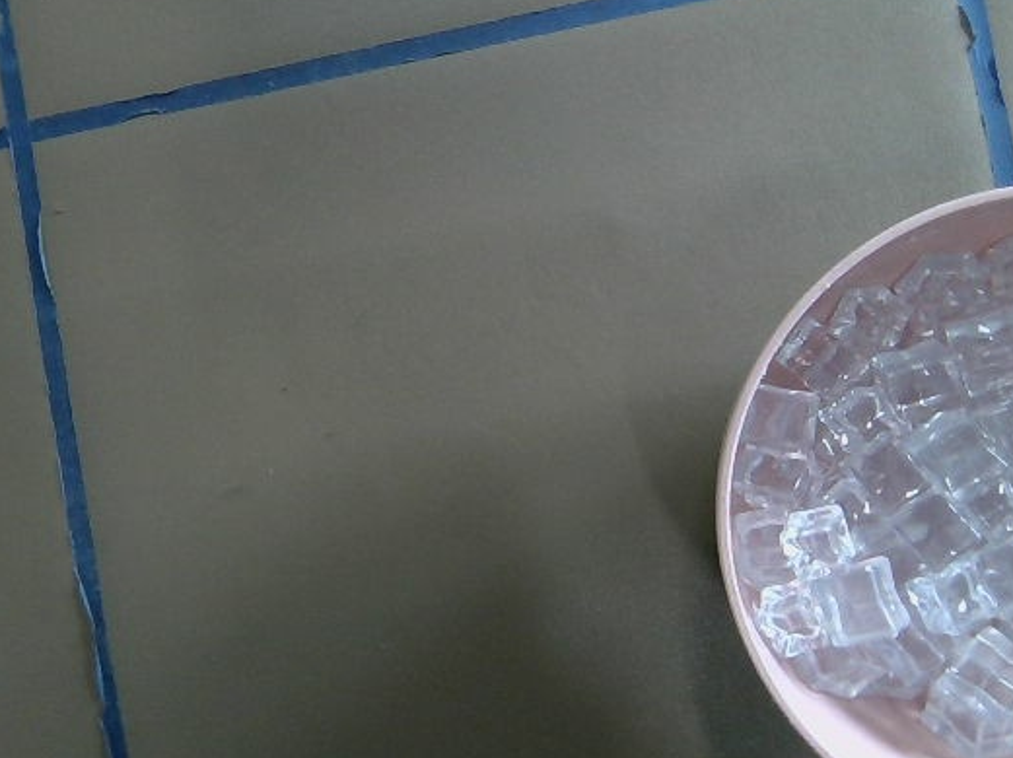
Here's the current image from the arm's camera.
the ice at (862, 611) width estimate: 27 mm
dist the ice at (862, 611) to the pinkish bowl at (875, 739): 47 mm
